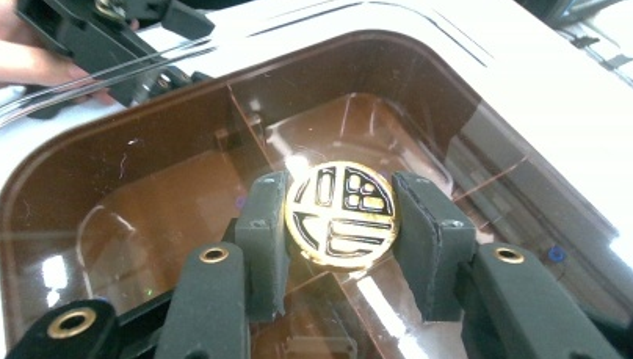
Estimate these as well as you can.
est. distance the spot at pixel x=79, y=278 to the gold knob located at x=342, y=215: 17.3 centimetres
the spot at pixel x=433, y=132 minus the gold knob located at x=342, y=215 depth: 14.4 centimetres
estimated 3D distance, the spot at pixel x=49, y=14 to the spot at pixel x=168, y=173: 10.3 centimetres
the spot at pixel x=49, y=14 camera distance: 17.4 centimetres
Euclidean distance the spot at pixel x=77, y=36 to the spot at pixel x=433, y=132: 21.9 centimetres
